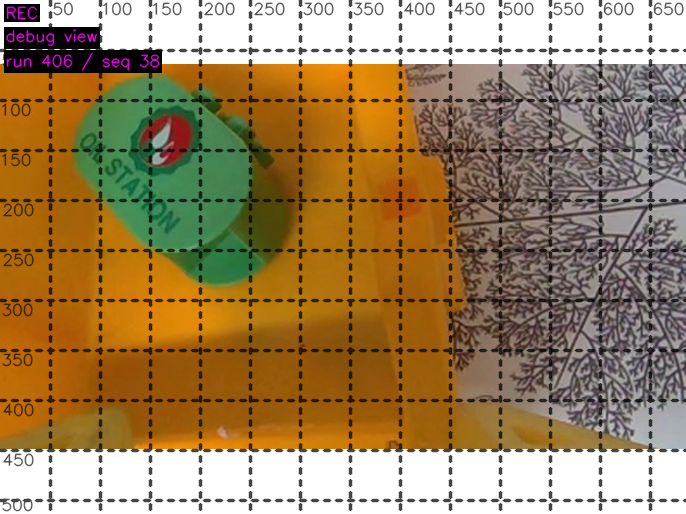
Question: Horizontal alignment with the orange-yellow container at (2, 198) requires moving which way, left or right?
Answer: In this image, the orange-yellow container at (2, 198) sits on the gripper's left.

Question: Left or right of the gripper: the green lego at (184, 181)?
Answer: From the hand's current position, the green lego at (184, 181) is to the left.

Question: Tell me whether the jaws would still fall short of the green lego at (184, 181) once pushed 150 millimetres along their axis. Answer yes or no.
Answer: No

